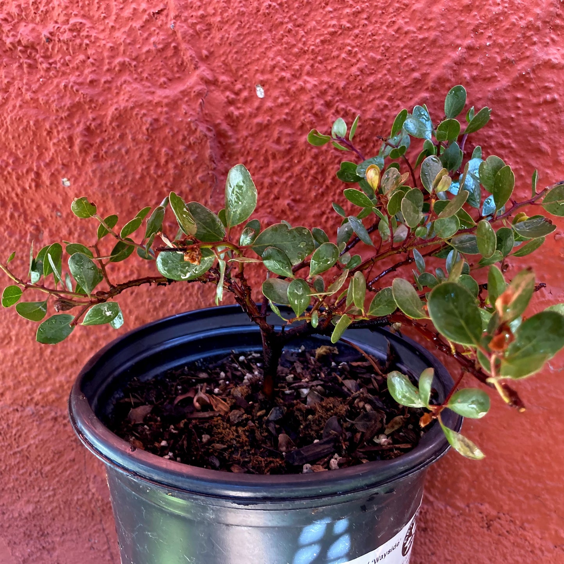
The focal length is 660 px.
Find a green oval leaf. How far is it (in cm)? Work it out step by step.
Pixel: (285, 241)
Opposite edges: (255, 238), (315, 244)
Apparent size = sqrt((315 - 255)^2 + (244 - 238)^2) = 60 px
Real size: about 2.3 cm
Depth = focal length * real size / apparent size = 660 * 2.3 / 60 = 25.3 cm
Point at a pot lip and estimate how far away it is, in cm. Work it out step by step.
Pixel: (246, 483)
Opposite edges: (72, 423), (438, 457)
Apparent size = sqrt((438 - 72)^2 + (457 - 423)^2) = 368 px
Real size: about 15.5 cm
Depth = focal length * real size / apparent size = 660 * 15.5 / 368 = 27.8 cm
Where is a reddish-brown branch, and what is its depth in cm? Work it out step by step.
Pixel: (457, 357)
Opposite edges: (396, 313), (523, 405)
Apparent size = sqrt((523 - 396)^2 + (405 - 313)^2) = 157 px
Real size: about 6.0 cm
Depth = focal length * real size / apparent size = 660 * 6.0 / 157 = 25.2 cm
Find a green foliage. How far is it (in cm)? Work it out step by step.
Pixel: (239, 196)
Opposite edges: (237, 224), (241, 164)
Apparent size = sqrt((241 - 237)^2 + (224 - 164)^2) = 60 px
Real size: about 2.2 cm
Depth = focal length * real size / apparent size = 660 * 2.2 / 60 = 24.2 cm
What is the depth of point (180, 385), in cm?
39.7
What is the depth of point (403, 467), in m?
0.282
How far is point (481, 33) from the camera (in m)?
0.403
